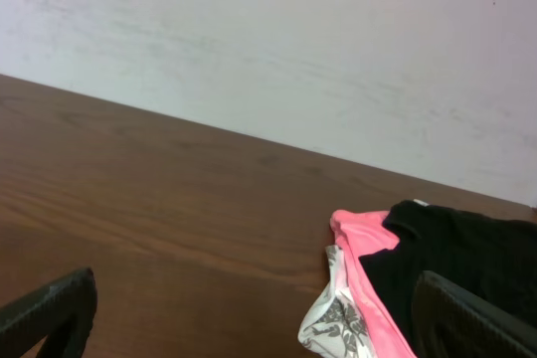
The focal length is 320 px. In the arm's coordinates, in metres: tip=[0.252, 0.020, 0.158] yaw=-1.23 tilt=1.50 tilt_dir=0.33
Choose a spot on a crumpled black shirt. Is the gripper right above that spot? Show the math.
Crumpled black shirt: pixel (481, 250)
Spot straight below the gripper: below the image
Error right in the image ≈ 0.284 m
Error up in the image ≈ 0.217 m
Image right, in the arm's axes = (cos(yaw), sin(yaw)) = (cos(-1.23), sin(-1.23)) = (0.334, -0.942)
Image up, in the arm's axes = (-sin(yaw), cos(yaw)) = (0.942, 0.334)
Move = error right * image right + error up * image up = 0.284 * (0.334, -0.942) + 0.217 * (0.942, 0.334) = (0.299, -0.195) m
Target = tip + move = (0.252, 0.020) + (0.299, -0.195) = (0.551, -0.175) m
Length of the move = sqrt(0.299^2 + (-0.195)^2) = 0.357 m
Lined up (within 0.02 m)? 0.357 >= 0.02, so no
